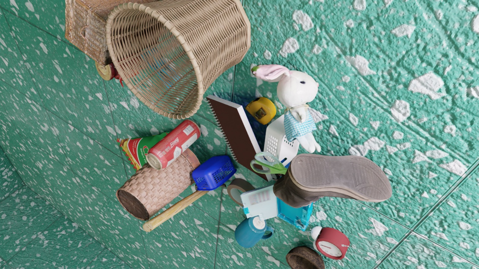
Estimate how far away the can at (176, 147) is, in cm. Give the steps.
Endpoints: (150, 165), (197, 125)
Real size ≈ 17.4 cm
Size in the image = √((197 − 150)² + (165 − 125)²) = 62 px
Focal length ≈ 340 px
Distance from the camera = focal length × real size / size in the image = 340 × 17.4 / 62 = 95.4 cm
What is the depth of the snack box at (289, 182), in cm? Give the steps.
Endpoints: (298, 155), (298, 207)
Real size ≈ 13.0 cm
Size in the image = 207 − 155 = 52 px
Distance from the camera = focal length × real size / size in the image = 340 × 13.0 / 52 = 85.0 cm
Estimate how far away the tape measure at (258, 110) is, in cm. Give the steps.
Endpoints: (251, 101), (270, 120)
Real size ≈ 6.3 cm
Size in the image = √((270 − 251)² + (120 − 101)²) = 27 px
Distance from the camera = focal length × real size / size in the image = 340 × 6.3 / 27 = 79.3 cm
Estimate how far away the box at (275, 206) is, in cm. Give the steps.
Endpoints: (240, 196), (311, 212)
Real size ≈ 19.2 cm
Size in the image = √((311 − 240)² + (212 − 196)²) = 73 px
Distance from the camera = focal length × real size / size in the image = 340 × 19.2 / 73 = 89.4 cm
